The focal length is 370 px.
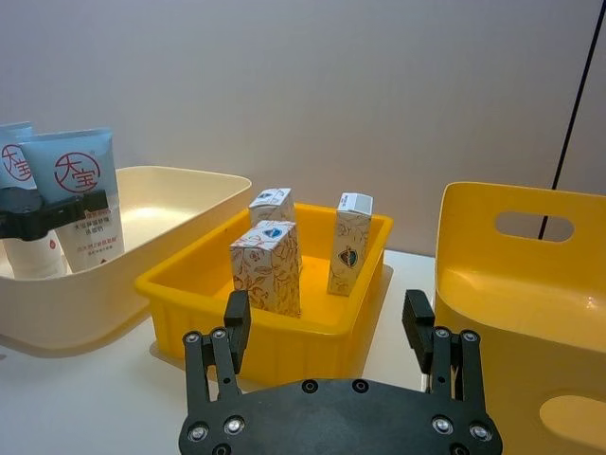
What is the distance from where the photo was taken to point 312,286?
42.9 centimetres

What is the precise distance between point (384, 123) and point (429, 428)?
424 millimetres

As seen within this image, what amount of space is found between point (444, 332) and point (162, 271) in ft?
0.81

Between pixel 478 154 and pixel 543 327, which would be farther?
pixel 478 154

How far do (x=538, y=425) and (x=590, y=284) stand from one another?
0.28 metres

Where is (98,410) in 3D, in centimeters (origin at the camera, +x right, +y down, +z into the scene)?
(-15.2, 13.5, 27.0)

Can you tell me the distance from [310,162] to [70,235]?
1.016 ft

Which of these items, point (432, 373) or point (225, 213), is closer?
point (432, 373)

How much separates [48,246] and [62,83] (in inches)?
15.30

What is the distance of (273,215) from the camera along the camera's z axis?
380mm

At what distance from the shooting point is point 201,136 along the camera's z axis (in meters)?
0.58

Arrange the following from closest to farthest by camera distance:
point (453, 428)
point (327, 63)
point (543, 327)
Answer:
point (453, 428)
point (543, 327)
point (327, 63)

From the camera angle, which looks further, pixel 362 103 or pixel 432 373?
pixel 362 103

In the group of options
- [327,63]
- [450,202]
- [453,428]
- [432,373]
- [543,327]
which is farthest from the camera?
[327,63]

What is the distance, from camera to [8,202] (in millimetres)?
333

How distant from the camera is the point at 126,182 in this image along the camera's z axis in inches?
24.27

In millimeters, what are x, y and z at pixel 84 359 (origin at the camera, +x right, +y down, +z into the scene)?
(-188, 113, 316)

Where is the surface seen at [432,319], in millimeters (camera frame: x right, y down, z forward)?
(54, 39, 157)

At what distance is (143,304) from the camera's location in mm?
364

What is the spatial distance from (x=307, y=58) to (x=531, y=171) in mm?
309

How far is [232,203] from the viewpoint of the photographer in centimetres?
49.0

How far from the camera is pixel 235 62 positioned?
1.700 feet

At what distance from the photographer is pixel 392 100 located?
46.3cm
